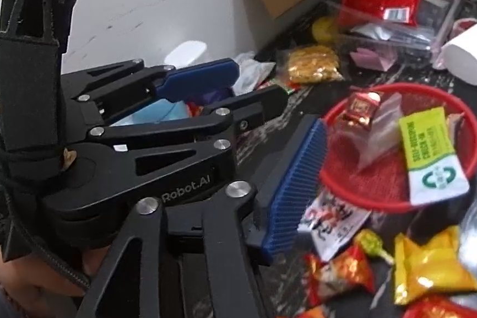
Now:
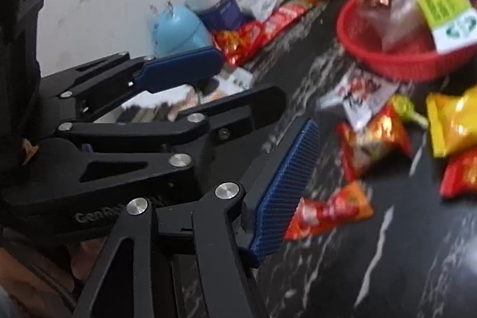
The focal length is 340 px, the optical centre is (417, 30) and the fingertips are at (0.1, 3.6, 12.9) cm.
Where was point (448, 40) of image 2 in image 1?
[423, 190]
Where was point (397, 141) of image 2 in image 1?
[361, 282]
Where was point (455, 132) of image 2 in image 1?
[418, 284]
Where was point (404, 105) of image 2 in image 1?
[372, 243]
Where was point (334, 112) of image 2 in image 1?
[303, 237]
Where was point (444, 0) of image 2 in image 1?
[427, 134]
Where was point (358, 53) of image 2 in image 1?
[330, 184]
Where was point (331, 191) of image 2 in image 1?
[296, 309]
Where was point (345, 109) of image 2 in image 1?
[313, 239]
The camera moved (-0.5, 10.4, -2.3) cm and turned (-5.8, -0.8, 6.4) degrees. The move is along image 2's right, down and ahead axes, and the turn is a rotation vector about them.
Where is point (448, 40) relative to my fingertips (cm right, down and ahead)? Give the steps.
Match in image 1: (423, 190)
Lens distortion: too large to triangulate
Depth: about 31.9 cm
Right of the camera = (x - centre x) * depth / focal length = (448 - 417) * 31.9 / 340 = 2.9 cm
Down from the camera = (y - centre y) * depth / focal length = (40 - 30) * 31.9 / 340 = 0.9 cm
Offset = (right, down, depth) - fingertips = (2.9, 0.9, 31.9) - (0.1, 3.6, 12.9) = (2.8, -2.7, 19.0) cm
Between the fingers? no
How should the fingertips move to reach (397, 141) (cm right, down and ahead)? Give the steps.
Match in image 1: (361, 282)
Lens distortion: too large to triangulate
Depth: about 27.7 cm
Right of the camera: about -1.7 cm
Down from the camera: about 9.4 cm
Offset = (right, down, depth) - fingertips = (-1.7, 9.4, 27.7) - (0.1, 3.6, 12.9) = (-1.8, 5.8, 14.8) cm
Between the fingers? no
